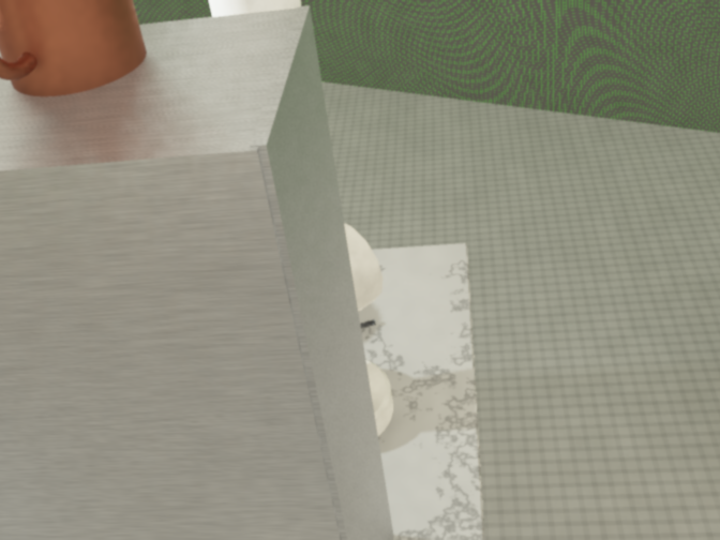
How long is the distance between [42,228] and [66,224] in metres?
0.014

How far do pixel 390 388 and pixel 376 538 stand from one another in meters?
0.270

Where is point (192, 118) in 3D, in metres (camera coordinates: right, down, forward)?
(-0.087, -0.079, 0.472)

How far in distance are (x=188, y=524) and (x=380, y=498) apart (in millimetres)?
242

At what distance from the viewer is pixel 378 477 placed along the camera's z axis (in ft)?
2.634

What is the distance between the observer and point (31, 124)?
492mm

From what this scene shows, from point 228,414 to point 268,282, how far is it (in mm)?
105

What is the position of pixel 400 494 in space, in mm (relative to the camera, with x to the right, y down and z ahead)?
(41, 229, 935)

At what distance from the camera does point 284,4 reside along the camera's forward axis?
0.737 metres

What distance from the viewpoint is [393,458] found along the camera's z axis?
976mm

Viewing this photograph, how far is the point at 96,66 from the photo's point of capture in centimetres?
51.6

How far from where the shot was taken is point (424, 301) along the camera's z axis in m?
1.184

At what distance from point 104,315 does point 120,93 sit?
0.125 metres

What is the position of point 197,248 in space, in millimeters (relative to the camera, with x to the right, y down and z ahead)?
(-84, -11, 472)

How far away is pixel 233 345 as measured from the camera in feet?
1.675

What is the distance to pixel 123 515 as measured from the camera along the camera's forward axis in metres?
0.610

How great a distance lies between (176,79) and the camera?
51.6 cm
